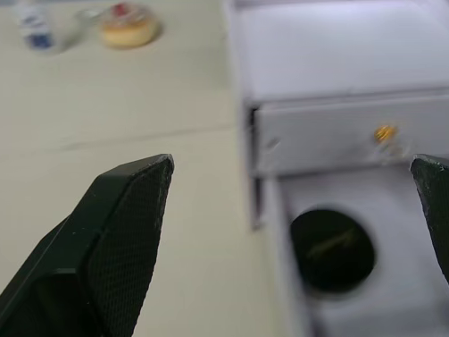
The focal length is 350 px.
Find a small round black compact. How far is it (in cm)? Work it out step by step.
Pixel: (334, 248)
Edges: (324, 208), (345, 292)
Apparent size = √((345 - 324)² + (292 - 208)²) = 87 px
Real size ≈ 5.0 cm
Depth = focal length · real size / apparent size = 350 · 5.0 / 87 = 20.1 cm
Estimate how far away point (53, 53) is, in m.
0.46
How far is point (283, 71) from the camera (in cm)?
20.4
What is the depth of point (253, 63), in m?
0.21
